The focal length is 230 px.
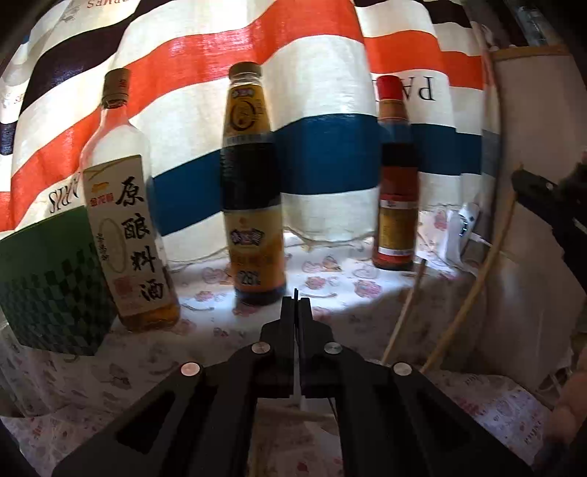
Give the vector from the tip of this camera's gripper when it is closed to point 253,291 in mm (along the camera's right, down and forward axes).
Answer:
(-38, 11, 89)

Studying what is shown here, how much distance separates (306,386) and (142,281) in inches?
6.79

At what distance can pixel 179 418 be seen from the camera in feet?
0.14

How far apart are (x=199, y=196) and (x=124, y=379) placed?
0.22 meters

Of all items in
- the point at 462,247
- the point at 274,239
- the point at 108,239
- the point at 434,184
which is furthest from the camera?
the point at 462,247

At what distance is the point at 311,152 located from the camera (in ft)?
0.56

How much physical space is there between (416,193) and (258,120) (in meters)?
0.20

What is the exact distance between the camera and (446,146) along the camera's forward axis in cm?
21.6

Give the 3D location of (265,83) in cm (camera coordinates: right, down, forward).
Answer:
(-2.6, -15.6, 17.7)

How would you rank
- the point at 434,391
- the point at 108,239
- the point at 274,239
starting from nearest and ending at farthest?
the point at 434,391, the point at 108,239, the point at 274,239

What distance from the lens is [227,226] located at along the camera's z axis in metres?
0.21

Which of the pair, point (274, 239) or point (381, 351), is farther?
point (381, 351)

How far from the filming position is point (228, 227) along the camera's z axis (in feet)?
0.68

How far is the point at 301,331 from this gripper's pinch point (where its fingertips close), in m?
0.04

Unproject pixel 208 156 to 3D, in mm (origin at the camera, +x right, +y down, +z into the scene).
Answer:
(-82, -88, 199)

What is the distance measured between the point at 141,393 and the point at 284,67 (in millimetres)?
362

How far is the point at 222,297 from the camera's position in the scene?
241mm

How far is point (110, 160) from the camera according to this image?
0.423 feet

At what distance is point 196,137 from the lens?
18.7 centimetres

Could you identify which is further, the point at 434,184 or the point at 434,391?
the point at 434,184

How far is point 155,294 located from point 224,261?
0.382 feet

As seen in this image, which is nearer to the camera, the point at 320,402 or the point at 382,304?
the point at 320,402

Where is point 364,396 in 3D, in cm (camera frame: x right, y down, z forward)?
(2.2, 4.5, 5.4)

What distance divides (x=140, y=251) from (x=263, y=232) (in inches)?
4.44

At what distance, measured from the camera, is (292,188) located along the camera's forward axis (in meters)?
0.20

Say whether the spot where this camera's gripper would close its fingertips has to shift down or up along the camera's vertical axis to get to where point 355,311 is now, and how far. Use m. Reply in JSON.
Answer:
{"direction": "down", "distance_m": 0.032}

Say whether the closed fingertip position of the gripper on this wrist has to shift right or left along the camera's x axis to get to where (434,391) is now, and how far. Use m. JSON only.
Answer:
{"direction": "right", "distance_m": 0.046}
